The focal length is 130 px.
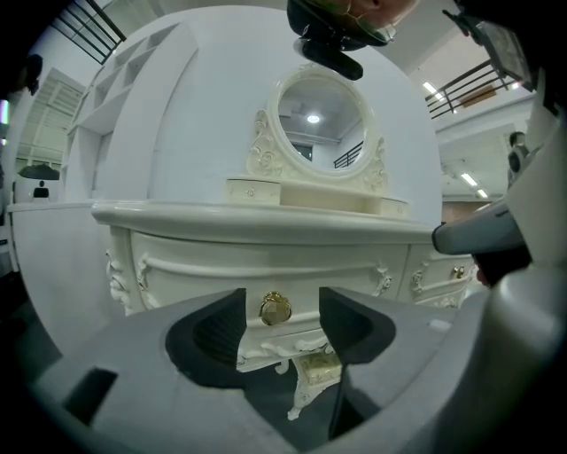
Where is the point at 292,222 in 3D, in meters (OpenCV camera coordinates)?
(0.007, -0.004, 0.112)

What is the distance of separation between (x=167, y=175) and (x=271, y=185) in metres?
0.50

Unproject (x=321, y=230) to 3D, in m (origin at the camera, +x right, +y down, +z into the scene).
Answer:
(0.033, 0.004, 0.119)

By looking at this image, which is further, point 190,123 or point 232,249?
point 190,123

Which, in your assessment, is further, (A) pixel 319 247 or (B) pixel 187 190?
(B) pixel 187 190

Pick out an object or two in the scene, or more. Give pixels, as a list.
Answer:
- drawer (194, 280)

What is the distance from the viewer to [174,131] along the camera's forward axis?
0.44 m

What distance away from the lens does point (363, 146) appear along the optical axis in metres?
0.52

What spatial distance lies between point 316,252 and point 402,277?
0.17 meters

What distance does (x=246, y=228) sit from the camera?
0.349 feet

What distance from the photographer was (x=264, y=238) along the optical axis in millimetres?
114

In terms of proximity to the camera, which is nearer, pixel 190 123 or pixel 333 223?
pixel 333 223

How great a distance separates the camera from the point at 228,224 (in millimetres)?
102

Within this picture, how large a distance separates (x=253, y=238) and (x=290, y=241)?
3.2 centimetres

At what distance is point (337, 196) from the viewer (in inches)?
18.21

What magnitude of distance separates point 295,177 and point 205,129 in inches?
17.86

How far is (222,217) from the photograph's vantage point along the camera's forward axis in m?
0.10

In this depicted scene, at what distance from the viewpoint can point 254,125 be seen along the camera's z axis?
46.5 cm
